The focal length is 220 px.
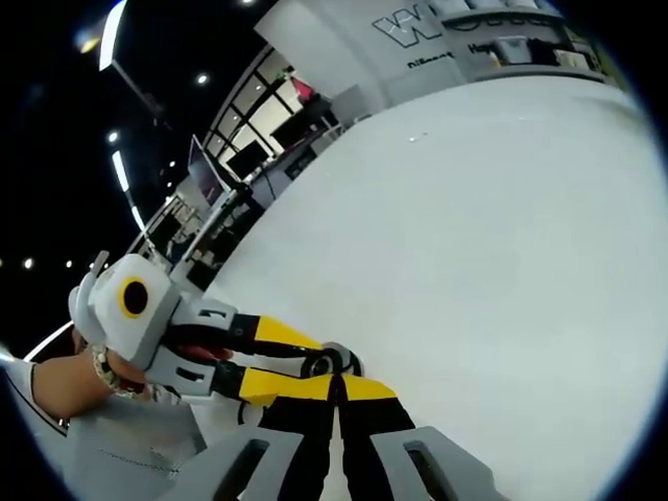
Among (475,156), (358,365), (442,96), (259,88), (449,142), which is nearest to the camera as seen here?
(358,365)

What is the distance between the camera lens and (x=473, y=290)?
13.0cm

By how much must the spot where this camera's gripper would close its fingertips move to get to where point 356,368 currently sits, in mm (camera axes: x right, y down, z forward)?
(9, 7, 10)

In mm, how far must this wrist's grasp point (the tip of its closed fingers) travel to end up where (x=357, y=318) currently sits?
55

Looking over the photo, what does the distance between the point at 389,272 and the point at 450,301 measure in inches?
2.51

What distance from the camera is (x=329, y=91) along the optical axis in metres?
1.750

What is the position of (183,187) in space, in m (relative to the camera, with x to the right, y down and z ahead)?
(-3.455, -1.756, 3.879)

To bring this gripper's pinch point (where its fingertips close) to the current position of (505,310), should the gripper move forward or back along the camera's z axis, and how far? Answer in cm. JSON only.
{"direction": "back", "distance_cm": 2.0}

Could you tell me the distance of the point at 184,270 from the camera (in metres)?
2.869

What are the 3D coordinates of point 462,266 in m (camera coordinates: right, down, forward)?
(0.095, 0.001, 0.147)

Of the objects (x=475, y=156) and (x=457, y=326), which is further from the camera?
(x=475, y=156)

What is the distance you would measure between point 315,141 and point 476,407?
235.6cm

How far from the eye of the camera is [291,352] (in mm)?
144

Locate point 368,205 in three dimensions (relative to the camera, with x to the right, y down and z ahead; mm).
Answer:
(44, -82, 292)

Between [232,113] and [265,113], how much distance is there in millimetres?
761

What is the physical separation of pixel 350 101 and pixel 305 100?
46.9 centimetres

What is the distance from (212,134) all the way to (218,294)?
4.544 metres

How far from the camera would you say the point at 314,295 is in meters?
0.230

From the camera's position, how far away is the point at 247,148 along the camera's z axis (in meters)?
2.235

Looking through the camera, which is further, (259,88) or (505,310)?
(259,88)

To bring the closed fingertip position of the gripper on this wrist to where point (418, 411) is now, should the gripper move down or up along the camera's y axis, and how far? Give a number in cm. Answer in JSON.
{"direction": "down", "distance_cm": 2.2}

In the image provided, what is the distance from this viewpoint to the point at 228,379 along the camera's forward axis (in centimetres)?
11.4

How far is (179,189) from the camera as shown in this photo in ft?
12.559

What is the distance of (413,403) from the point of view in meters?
0.106

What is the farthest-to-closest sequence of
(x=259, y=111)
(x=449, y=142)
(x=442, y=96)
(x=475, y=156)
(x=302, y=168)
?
1. (x=259, y=111)
2. (x=302, y=168)
3. (x=442, y=96)
4. (x=449, y=142)
5. (x=475, y=156)

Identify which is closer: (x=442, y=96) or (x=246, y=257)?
(x=246, y=257)

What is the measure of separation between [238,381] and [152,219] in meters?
5.474
